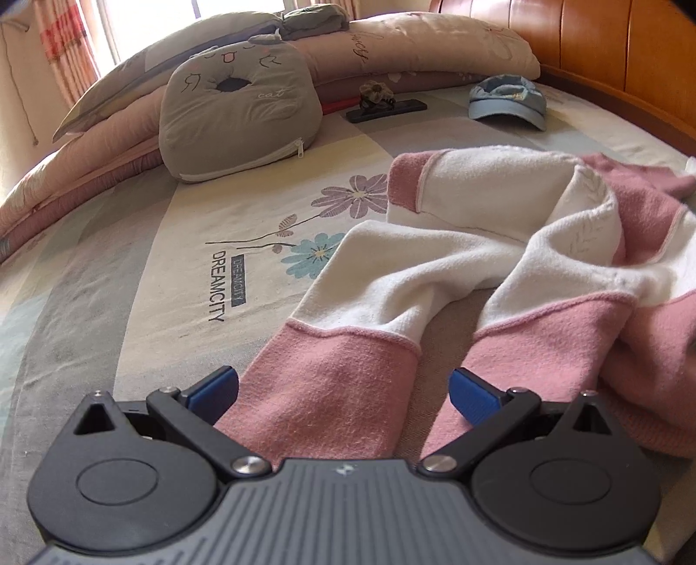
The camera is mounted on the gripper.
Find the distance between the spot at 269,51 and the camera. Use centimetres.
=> The distance from the camera to the spot at 269,51 is 49.8 centimetres.
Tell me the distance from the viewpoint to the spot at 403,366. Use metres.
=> From the viewpoint of this photo, the spot at 403,366 is 0.186 metres away.
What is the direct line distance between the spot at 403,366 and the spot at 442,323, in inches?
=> The segment joining the spot at 403,366 and the spot at 442,323 has a length of 2.0 inches.
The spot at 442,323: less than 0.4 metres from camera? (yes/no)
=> Yes
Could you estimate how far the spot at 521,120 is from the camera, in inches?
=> The distance between the lens and the spot at 521,120 is 19.4 inches.
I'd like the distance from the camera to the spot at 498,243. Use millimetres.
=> From the lens, the spot at 498,243 is about 234 millimetres away.
